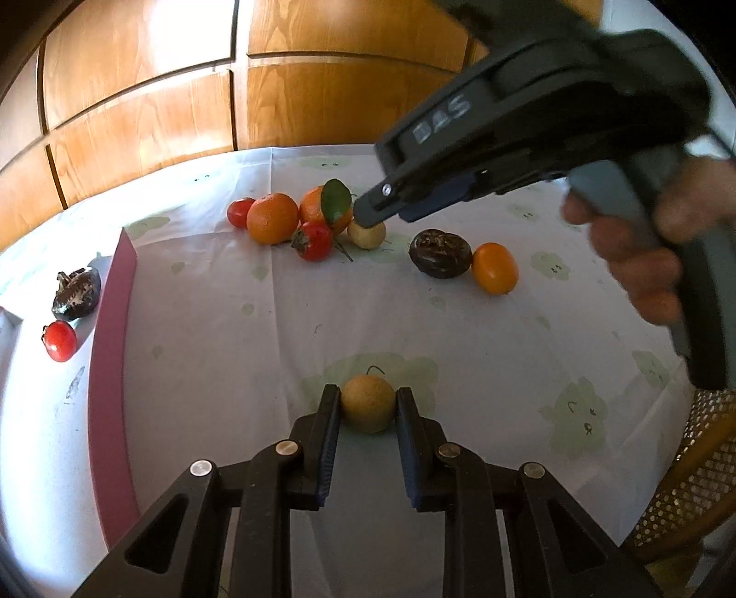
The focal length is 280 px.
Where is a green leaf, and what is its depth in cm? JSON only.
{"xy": [336, 206], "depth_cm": 18.5}
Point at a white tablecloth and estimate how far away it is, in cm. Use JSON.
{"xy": [276, 331], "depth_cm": 14.6}
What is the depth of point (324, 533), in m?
0.09
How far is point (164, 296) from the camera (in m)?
0.15
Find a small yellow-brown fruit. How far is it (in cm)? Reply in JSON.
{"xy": [367, 403], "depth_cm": 10.5}
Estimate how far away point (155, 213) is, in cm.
21.8
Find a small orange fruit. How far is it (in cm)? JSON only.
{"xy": [495, 268], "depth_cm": 17.7}
